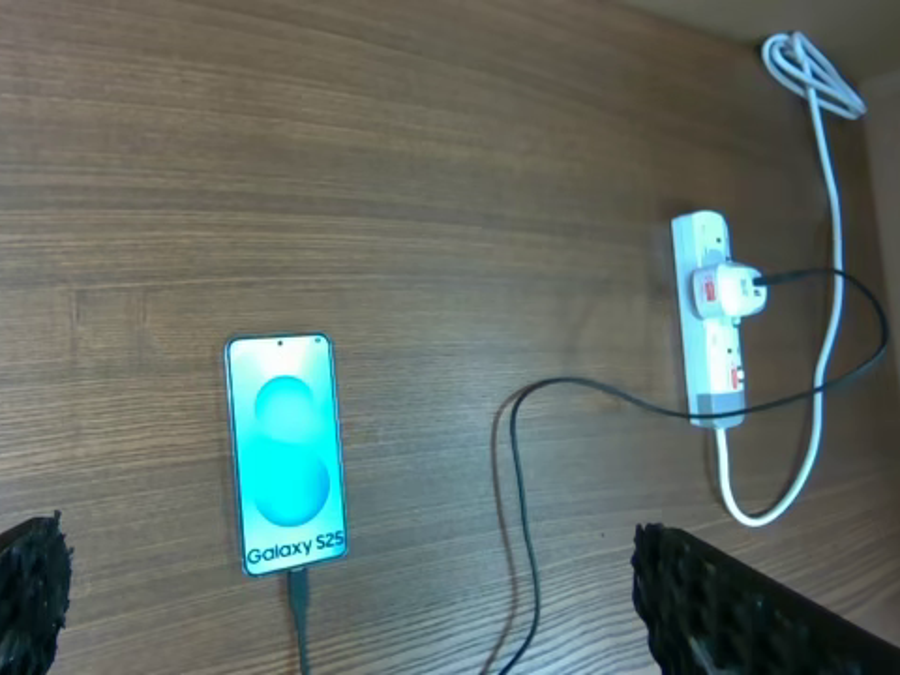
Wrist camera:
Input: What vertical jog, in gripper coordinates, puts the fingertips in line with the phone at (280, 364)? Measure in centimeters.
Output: Go 11.2 cm down.
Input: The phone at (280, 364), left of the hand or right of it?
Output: Confirmed: left.
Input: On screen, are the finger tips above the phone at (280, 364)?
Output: No.
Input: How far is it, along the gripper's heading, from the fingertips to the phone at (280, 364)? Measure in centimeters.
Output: About 26.9 cm, forward only.
